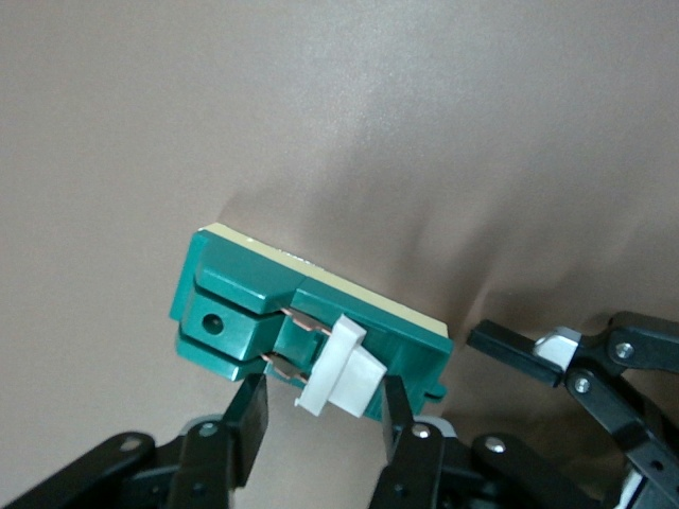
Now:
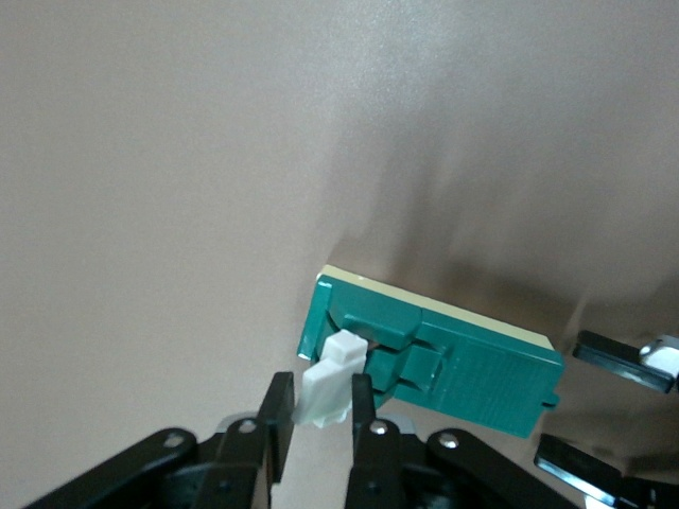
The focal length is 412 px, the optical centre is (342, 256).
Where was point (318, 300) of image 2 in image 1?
[192, 255]
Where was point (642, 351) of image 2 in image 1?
[537, 342]
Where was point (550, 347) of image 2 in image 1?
[444, 334]
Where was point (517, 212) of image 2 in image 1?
[420, 181]
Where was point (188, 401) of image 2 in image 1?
[60, 370]
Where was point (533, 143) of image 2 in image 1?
[439, 106]
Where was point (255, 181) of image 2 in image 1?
[144, 124]
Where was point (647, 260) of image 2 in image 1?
[554, 246]
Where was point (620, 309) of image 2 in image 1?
[524, 299]
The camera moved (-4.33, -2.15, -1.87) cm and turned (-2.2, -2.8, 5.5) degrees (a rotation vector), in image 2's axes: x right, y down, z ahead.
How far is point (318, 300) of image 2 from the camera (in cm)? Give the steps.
Same point in image 1: (192, 255)
Lens distortion: small
Without the rotation = (192, 255) rotated by (2.2, 2.8, -5.5) degrees = (214, 253)
Disparity in x = 214 - 318 = -104 px
Pixels from centre = 214 - 342 = -128 px
Depth = (focal length * move right - pixels from centre * move ahead) / disparity = (412 * (-4.33) - (-128) * (-1.87)) / (-104) = (-1783.96 - 239.36) / (-104) = -2023.32 / (-104) = 19.5 cm
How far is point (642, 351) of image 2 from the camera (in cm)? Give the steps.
Same point in image 1: (537, 342)
Lens distortion: small
Without the rotation = (537, 342) rotated by (2.2, 2.8, -5.5) degrees = (568, 307)
Disparity in x = 568 - 642 = -74 px
Pixels from centre = 568 - 342 = 226 px
Depth = (focal length * move right - pixels from centre * move ahead) / disparity = (412 * (-4.33) - 226 * (-1.87)) / (-74) = (-1783.96 - (-422.62)) / (-74) = -1361.34 / (-74) = 18.4 cm
